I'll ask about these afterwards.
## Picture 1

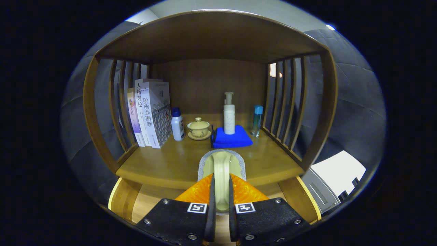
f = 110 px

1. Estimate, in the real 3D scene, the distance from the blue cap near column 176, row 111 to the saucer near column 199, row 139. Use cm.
13.5
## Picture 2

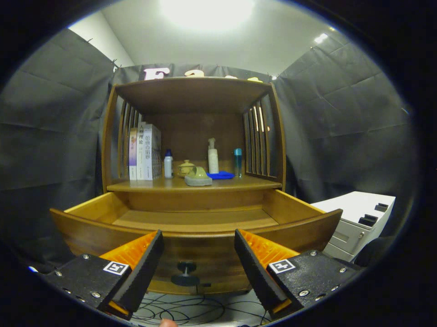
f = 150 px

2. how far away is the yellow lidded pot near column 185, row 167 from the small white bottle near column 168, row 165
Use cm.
7.4
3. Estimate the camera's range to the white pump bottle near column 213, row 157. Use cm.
64.9
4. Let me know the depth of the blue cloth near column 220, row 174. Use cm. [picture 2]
57.8
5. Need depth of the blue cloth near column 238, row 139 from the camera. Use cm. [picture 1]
37.4
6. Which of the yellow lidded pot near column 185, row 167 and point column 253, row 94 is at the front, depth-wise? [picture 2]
point column 253, row 94
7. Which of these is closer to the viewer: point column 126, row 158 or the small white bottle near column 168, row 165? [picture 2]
point column 126, row 158
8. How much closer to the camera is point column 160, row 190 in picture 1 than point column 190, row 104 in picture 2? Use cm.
30.7
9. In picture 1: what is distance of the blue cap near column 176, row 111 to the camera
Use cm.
35.0
